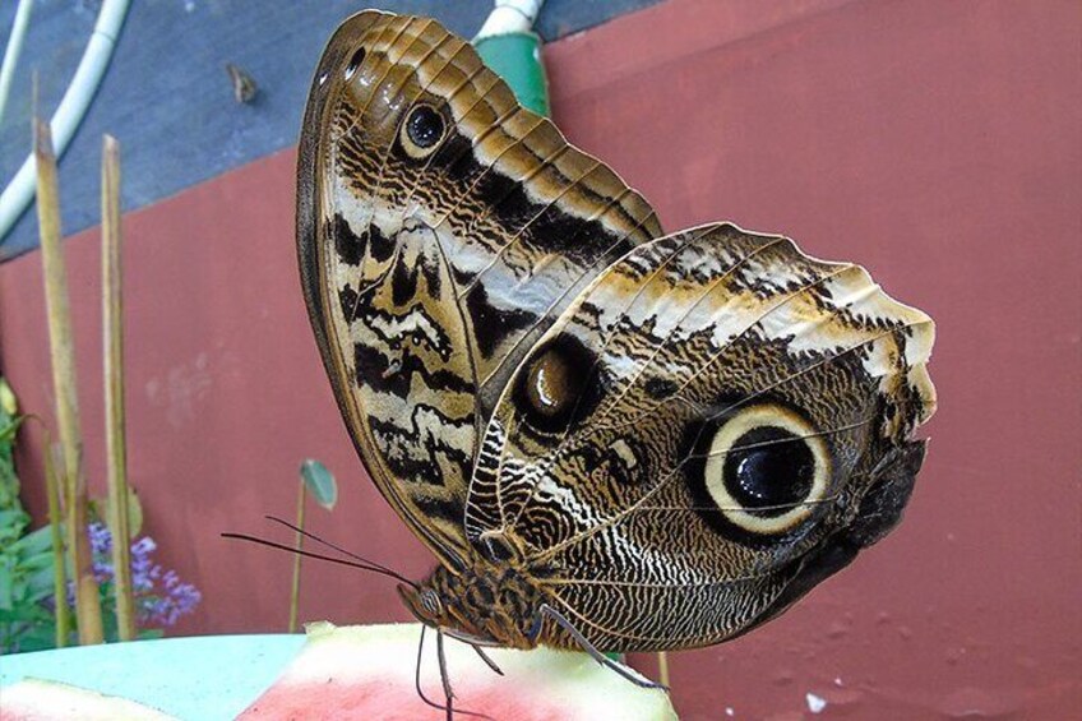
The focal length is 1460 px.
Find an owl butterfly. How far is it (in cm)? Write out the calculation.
Location: (583, 369)
Endpoints: (303, 129), (828, 573)
Size in pixels = √((828 − 303)² + (573 − 129)²) = 688 px
Actual size ≈ 9.2 cm
Distance from the camera = focal length × actual size / size in pixels = 1460 × 9.2 / 688 = 19.5 cm
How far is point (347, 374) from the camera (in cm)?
19.6
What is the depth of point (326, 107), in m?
0.193
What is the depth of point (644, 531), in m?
0.197
